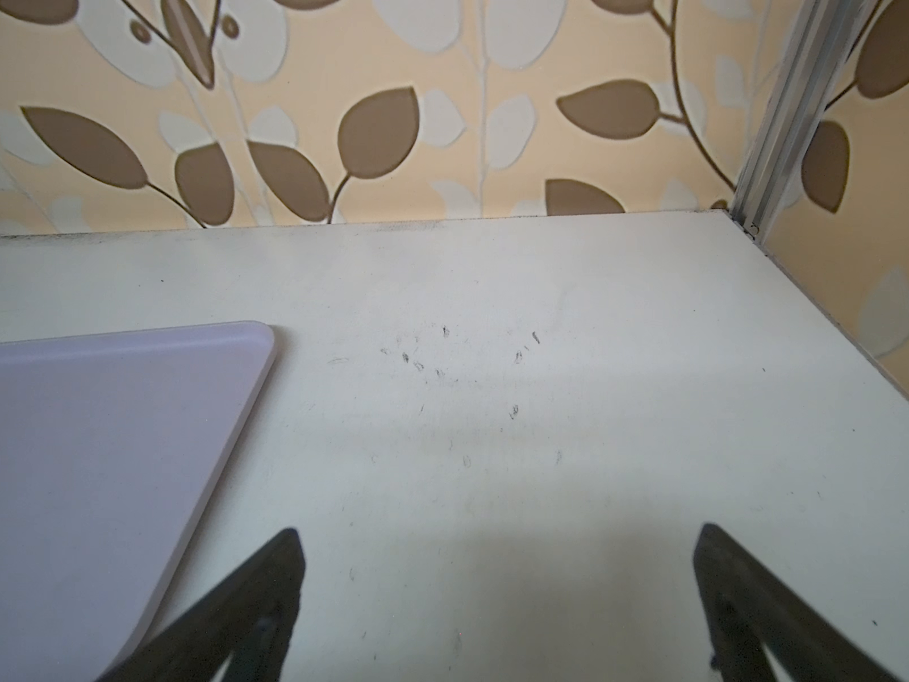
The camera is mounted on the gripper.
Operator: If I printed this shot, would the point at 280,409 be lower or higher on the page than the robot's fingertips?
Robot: higher
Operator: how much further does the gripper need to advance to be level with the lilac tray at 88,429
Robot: 0.128 meters
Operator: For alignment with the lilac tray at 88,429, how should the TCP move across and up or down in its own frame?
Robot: 0.258 meters left, 0.072 meters down
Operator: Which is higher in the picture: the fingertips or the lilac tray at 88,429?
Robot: the lilac tray at 88,429
